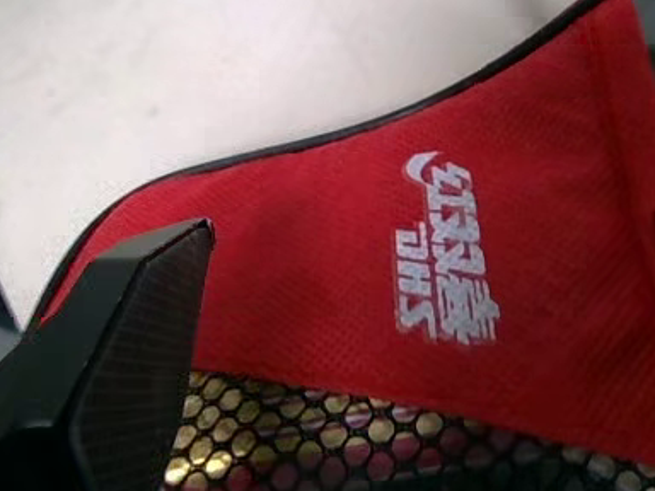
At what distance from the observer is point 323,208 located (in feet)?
0.426

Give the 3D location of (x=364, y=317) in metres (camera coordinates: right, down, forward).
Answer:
(0.006, 0.012, 0.114)

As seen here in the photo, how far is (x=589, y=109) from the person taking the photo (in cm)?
12.3

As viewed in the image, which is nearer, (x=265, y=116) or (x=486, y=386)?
(x=486, y=386)

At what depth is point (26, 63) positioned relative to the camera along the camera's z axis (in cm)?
19.7

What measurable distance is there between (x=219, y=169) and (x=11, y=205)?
0.063 metres

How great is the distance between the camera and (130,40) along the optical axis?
7.35 inches

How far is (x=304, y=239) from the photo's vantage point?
0.127 m

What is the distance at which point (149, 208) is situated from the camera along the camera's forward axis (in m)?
0.154

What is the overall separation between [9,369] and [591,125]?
0.335 feet

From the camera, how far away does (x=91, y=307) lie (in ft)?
0.243

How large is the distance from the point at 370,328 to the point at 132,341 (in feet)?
0.156

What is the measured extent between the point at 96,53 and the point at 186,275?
120 mm

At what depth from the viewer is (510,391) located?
10.3 cm

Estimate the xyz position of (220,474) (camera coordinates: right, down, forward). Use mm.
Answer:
(-16, 36, 110)

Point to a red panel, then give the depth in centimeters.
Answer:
(507,266), 11.2 centimeters

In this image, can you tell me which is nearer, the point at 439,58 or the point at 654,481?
the point at 654,481
